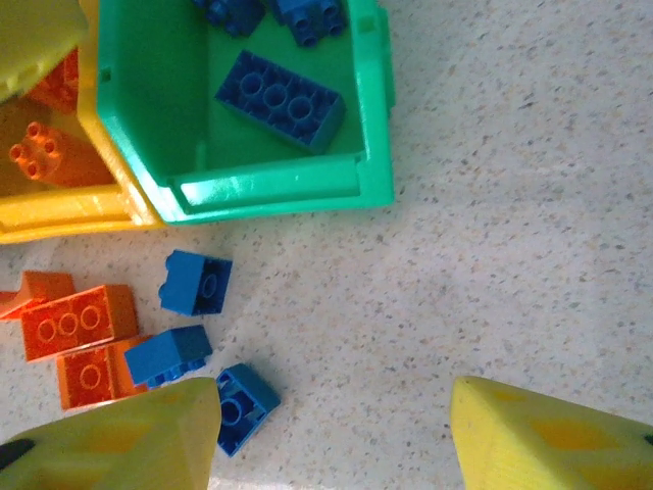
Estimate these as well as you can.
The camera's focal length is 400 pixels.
Projected onto the approach axis, the distance from the fingertips to the green container at pixel (214, 155) comes to 17 cm.
Looking down the gripper's axis, the fingertips are behind the yellow container at pixel (37, 209) by 14 cm.
Measured at the fingertips, my distance to the blue brick at pixel (282, 101) is 17 cm.
To grasp the green container at pixel (214, 155), the jaws have to slide left.
